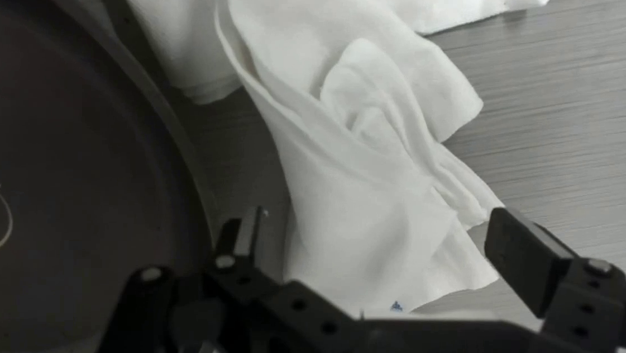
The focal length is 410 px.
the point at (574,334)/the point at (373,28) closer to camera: the point at (574,334)
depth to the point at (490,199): 234 mm
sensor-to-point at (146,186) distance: 235 mm
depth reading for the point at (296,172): 186 mm
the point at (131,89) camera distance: 197 mm
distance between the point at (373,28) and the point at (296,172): 78 mm
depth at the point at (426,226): 212 mm
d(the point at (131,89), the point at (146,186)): 62 mm
